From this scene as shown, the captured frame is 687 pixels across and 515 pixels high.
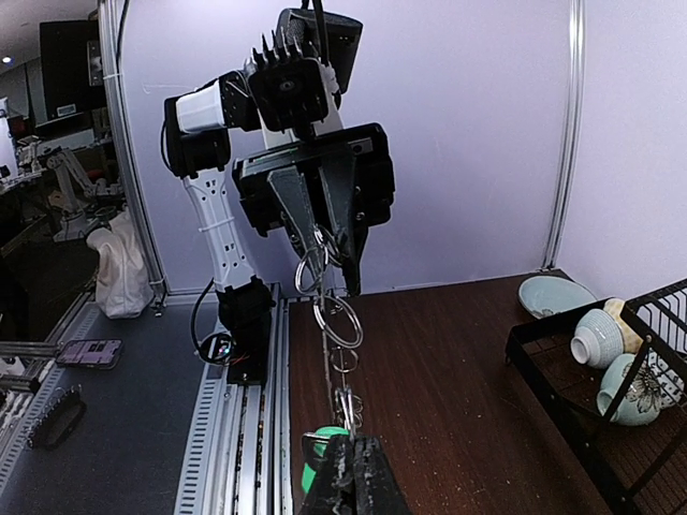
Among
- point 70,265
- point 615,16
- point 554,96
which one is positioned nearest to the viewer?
point 615,16

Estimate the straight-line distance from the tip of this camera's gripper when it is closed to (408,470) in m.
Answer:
0.416

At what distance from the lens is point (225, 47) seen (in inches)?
23.22

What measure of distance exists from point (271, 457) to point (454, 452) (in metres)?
0.258

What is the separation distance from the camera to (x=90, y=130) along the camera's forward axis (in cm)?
434.4

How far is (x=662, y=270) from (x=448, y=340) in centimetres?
45.8

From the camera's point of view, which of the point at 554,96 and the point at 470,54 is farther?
the point at 554,96

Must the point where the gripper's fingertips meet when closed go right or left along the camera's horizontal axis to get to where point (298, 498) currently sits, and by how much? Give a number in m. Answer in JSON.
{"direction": "left", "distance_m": 0.065}

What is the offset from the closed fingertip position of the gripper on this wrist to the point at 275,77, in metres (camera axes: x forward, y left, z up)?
(0.061, 0.035, 0.136)

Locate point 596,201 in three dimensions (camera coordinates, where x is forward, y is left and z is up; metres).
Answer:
(0.700, -0.574, 0.123)

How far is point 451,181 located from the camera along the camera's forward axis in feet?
2.552

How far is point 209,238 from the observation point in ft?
1.754

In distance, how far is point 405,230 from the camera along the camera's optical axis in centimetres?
81.8

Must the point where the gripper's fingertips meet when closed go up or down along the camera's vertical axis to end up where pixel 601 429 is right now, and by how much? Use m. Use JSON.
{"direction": "down", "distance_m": 0.164}

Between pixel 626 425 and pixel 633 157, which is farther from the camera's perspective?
pixel 633 157

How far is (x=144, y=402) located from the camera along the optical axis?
0.523 metres

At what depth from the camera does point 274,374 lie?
1.966ft

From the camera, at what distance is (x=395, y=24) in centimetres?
61.0

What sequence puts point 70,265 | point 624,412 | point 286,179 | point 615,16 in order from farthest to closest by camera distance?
point 70,265 → point 615,16 → point 624,412 → point 286,179

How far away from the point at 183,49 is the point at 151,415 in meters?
0.666

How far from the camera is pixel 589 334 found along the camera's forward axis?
0.504 metres

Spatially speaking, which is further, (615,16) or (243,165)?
(615,16)

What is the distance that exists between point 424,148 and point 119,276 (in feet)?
2.347

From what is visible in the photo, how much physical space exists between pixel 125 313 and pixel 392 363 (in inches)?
22.81

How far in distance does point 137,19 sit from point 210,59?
186 mm

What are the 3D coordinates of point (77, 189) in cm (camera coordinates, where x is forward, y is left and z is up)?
(108.5, 100.9, 24.3)

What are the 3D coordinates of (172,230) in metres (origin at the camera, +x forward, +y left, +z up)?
(0.750, 0.393, 0.055)
